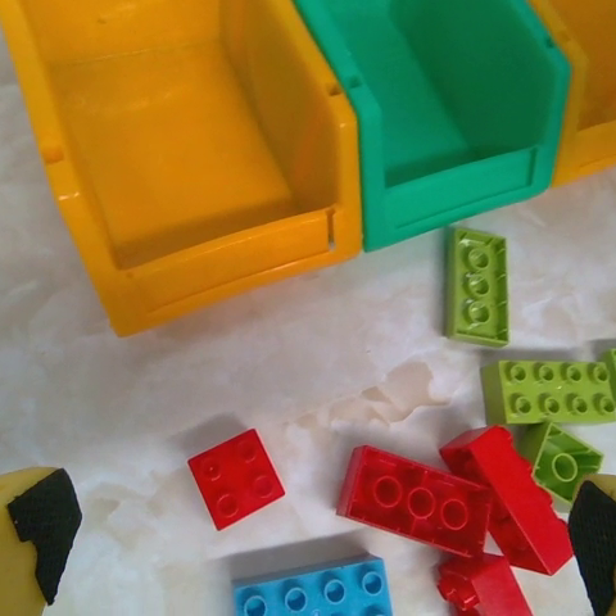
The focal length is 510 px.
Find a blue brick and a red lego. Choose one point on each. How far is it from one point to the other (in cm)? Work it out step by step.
Blue brick: at (349, 587), depth ≈ 20.7 cm
Red lego: at (236, 475), depth ≈ 21.2 cm
Offset across the image ≈ 6.5 cm
Depth offset = 21.2 - 20.7 = 0.5 cm
Straight-line distance = √(offset across the image² + depth offset²) = √(6.5² + 0.5²) = 6.5 cm
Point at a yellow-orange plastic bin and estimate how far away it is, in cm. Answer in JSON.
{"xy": [195, 125], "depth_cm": 28.2}
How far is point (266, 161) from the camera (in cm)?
28.4
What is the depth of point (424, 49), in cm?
32.2
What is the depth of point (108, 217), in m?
0.25
